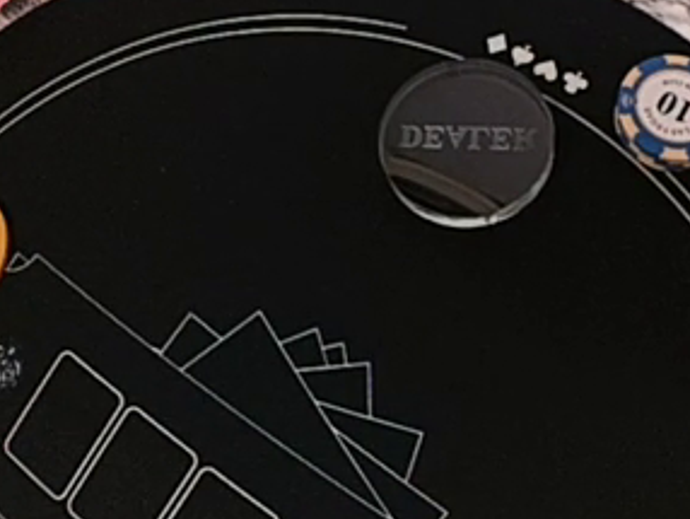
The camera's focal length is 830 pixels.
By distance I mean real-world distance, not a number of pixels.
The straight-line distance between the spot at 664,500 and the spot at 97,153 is 10 inches.
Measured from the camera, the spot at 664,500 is 9 inches away.
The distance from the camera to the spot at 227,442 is 11 inches.
